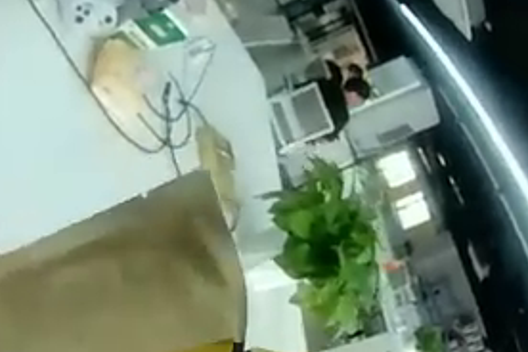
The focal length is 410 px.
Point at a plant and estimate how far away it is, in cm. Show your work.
Location: (324, 220)
Edge pixels: (281, 251), (376, 243)
Size in the image = sqrt((376 - 281)^2 + (251 - 243)^2) = 95 px
Physical size: about 20.1 cm
Distance from the camera = focal length * physical size / size in the image = 410 * 20.1 / 95 = 86.7 cm
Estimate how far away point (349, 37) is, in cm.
603.7
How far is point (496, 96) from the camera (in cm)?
396.9
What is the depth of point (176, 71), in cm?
100.3
